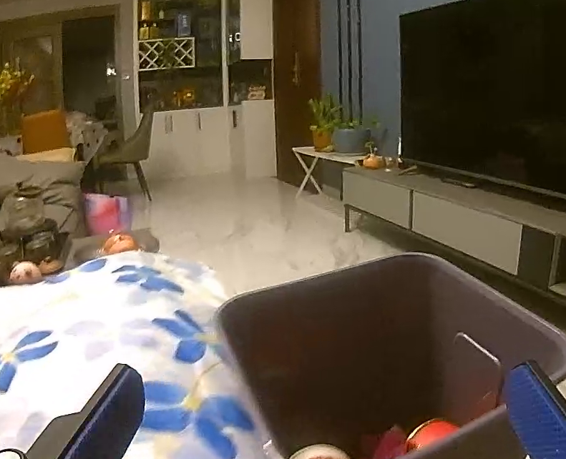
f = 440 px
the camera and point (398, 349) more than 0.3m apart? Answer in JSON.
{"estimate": true}
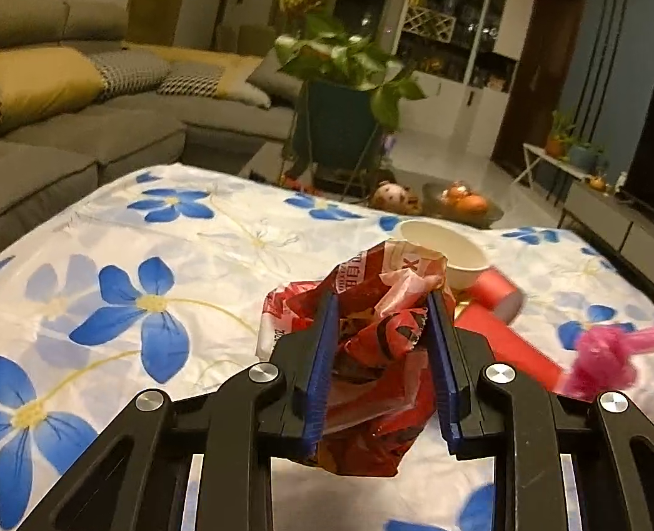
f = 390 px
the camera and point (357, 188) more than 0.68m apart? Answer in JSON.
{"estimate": true}
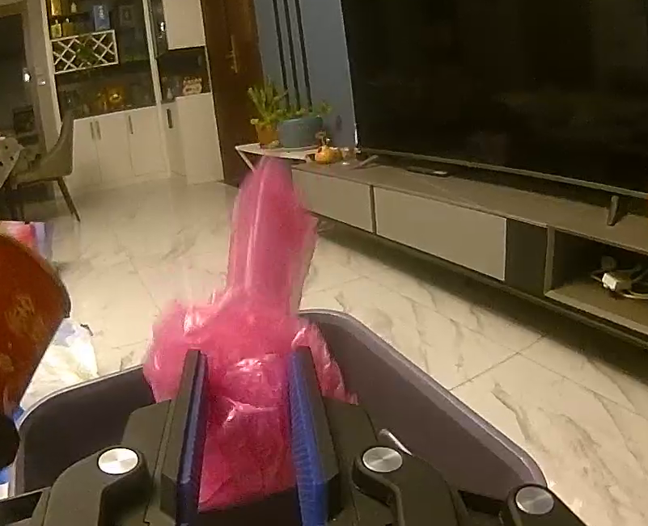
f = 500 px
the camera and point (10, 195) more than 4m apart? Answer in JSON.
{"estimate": false}
